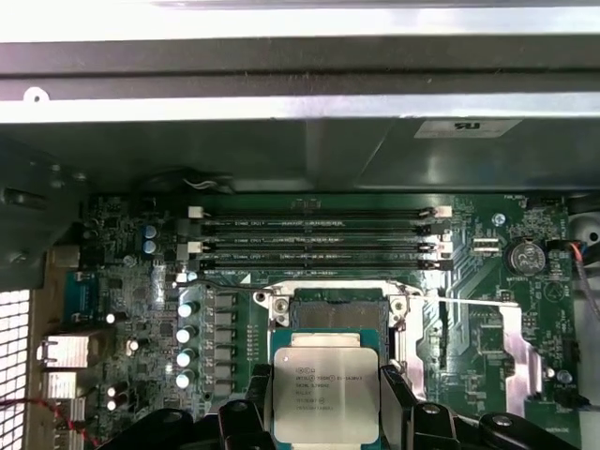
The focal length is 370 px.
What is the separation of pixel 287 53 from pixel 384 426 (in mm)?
128

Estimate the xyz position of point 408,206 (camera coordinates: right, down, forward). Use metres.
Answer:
(0.066, -0.014, 0.228)

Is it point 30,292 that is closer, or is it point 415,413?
point 415,413

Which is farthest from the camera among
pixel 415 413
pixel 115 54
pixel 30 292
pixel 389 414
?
pixel 30 292

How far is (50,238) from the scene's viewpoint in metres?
0.178

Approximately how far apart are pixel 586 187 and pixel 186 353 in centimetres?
26.0

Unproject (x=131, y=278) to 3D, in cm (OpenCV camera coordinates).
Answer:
(-10.5, 3.1, 23.0)

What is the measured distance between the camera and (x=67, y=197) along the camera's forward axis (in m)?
0.179

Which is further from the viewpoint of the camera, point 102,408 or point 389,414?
point 102,408

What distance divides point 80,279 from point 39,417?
0.249 feet

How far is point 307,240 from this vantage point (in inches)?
8.96

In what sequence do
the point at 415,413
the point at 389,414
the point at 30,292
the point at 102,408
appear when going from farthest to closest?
the point at 102,408, the point at 30,292, the point at 389,414, the point at 415,413

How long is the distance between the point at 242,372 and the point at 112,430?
0.082m

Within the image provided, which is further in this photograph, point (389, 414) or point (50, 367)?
point (50, 367)

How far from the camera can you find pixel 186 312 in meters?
0.220

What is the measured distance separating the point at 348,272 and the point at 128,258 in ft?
0.445

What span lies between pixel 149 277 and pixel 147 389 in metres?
0.068

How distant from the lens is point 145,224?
0.232 meters

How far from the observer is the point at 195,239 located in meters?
0.223

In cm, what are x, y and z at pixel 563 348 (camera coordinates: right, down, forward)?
(15.9, 7.2, 22.2)

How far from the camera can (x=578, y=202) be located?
0.749ft

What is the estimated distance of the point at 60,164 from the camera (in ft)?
0.531

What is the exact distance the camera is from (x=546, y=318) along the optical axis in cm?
22.4
